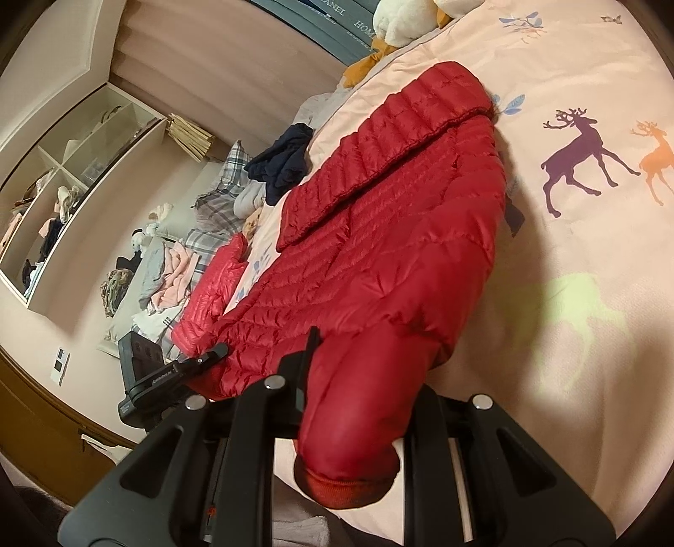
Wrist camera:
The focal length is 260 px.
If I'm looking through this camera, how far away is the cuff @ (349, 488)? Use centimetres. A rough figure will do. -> roughly 5 centimetres
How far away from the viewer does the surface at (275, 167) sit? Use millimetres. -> roughly 873 millimetres
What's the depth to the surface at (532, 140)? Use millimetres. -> roughly 161 millimetres
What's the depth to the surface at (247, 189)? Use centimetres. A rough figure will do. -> roughly 118 centimetres
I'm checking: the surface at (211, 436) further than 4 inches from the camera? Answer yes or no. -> no
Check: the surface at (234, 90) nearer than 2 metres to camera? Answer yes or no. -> yes
